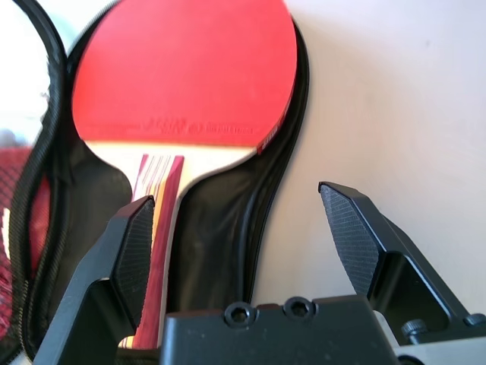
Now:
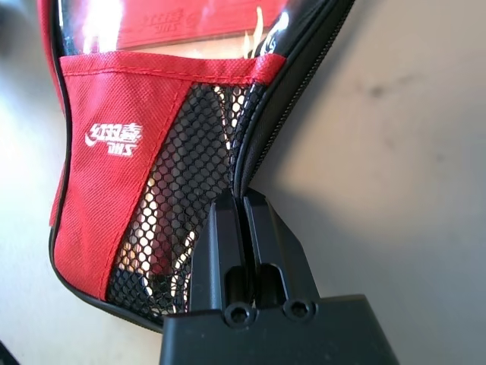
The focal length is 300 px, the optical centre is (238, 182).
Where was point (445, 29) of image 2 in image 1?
[352, 160]
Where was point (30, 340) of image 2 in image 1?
out of view
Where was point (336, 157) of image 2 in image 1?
[287, 243]
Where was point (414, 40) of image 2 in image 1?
[334, 164]
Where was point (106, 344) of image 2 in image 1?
out of view
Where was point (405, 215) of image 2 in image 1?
[340, 287]
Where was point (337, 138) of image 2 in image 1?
[287, 228]
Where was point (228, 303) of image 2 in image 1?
on the gripper
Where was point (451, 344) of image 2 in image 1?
out of view
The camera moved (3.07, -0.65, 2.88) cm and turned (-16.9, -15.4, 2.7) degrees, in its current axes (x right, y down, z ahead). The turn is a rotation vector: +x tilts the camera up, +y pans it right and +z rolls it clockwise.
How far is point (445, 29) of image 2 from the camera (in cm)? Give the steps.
In image 1: (352, 160)
Lens distortion: small
Corrected for the turn = (352, 160) rotated by (16.9, 15.4, -2.7) degrees = (469, 45)
Parallax in x = 469 - 445 = 24 px
Pixels from centre = 469 - 238 = 231 px
Depth = (focal length * move right - pixels from centre * move ahead) / parallax = (300 * 3.07 - 231 * 2.88) / 24 = (921 - 665.28) / 24 = 255.72 / 24 = 10.7 cm
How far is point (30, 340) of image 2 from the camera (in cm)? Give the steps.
In image 1: out of view, so can't triangulate
Depth ~ 20.1 cm
